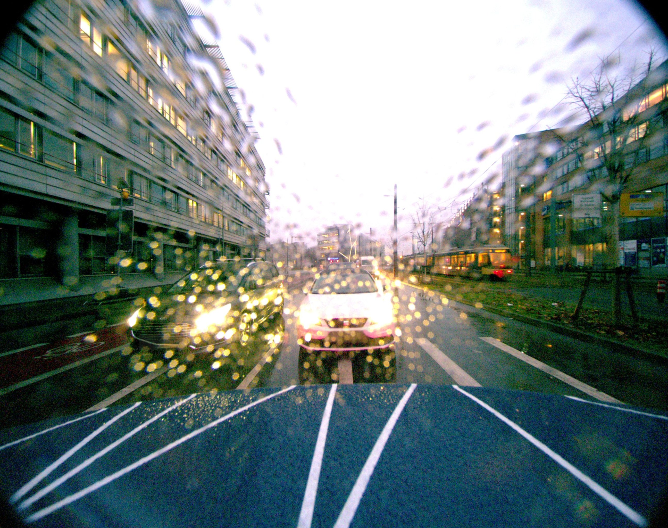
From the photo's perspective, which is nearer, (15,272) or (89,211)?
(15,272)

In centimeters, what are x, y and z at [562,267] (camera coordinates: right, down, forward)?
(3881, 21, 3998)

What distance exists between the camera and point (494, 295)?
11.2 metres

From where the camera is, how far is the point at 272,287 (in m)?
6.72

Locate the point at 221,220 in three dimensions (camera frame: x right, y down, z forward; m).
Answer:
(-12.89, -5.25, 26.59)

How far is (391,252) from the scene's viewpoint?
27.8 meters

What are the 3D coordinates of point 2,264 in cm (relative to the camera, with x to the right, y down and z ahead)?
(-1318, -7, 928)

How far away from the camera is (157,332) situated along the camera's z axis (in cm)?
353

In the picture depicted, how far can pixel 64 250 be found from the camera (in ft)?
35.5

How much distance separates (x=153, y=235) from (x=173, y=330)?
17100mm

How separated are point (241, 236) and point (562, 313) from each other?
33004 millimetres

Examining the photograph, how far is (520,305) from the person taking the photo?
8.56 meters

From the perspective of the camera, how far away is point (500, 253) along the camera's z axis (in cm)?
2009

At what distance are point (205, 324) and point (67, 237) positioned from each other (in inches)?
500

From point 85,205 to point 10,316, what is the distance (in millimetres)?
5550

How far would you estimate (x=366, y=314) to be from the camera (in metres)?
3.97

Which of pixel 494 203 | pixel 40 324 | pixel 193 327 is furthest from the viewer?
pixel 494 203

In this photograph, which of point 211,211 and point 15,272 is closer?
point 15,272

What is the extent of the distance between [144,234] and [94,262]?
4027mm

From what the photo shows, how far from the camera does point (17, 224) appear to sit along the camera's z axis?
31.2 ft

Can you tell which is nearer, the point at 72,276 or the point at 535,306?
the point at 535,306

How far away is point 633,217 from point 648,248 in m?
15.5

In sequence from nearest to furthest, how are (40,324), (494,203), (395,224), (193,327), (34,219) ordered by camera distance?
(193,327)
(40,324)
(34,219)
(395,224)
(494,203)
